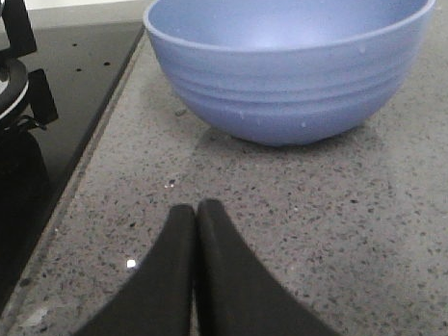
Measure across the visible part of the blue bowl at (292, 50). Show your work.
True size: about 12.2 cm
Edge pixels: (159, 65), (419, 45)
Size in pixels = sqrt((419 - 159)^2 + (65 - 45)^2) = 261 px
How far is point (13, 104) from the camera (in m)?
0.326
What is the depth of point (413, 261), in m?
0.182
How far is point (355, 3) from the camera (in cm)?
31.1
